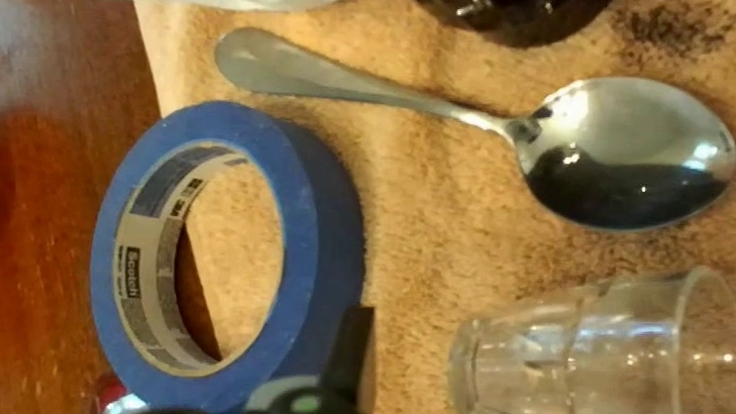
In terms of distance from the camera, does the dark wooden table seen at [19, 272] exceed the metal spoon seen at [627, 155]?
Yes.

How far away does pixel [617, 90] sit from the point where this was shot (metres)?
It's roughly 0.198 metres from the lens.

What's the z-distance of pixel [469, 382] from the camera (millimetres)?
Pixel [469, 382] sits about 202 millimetres away.

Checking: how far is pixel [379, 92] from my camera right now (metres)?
It's about 0.248 metres away.

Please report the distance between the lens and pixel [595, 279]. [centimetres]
It's 20.1 centimetres away.

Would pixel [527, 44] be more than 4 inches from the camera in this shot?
Yes.

